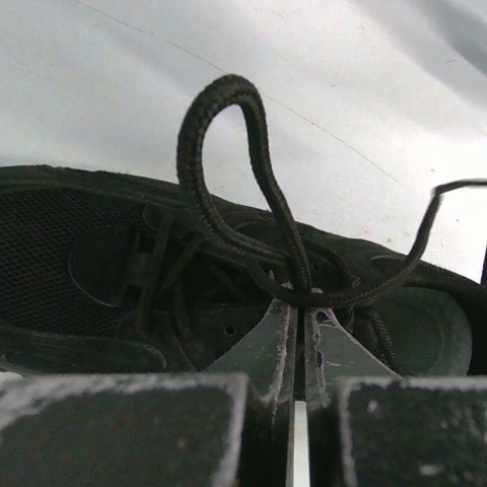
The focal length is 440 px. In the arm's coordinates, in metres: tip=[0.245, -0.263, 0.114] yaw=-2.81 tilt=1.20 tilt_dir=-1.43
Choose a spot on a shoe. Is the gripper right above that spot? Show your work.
Shoe: at (29, 264)
Going straight down, the gripper lands at: (216, 322)
Gap right in the picture ~ -0.085 m
Gap up in the picture ~ 0.010 m
Picture right, in the arm's axes = (cos(yaw), sin(yaw)) = (cos(-2.81), sin(-2.81)) = (-0.946, -0.326)
Picture up, in the arm's axes = (-sin(yaw), cos(yaw)) = (0.326, -0.946)
Move = gap right * picture right + gap up * picture up = -0.085 * (-0.946, -0.326) + 0.010 * (0.326, -0.946) = (0.084, 0.018) m
Goal = tip + move = (0.245, -0.263) + (0.084, 0.018) = (0.329, -0.245) m
Length of the move = sqrt(0.084**2 + 0.018**2) = 0.086 m
Lined up (within 0.02 m)? 0.086 >= 0.02, so no
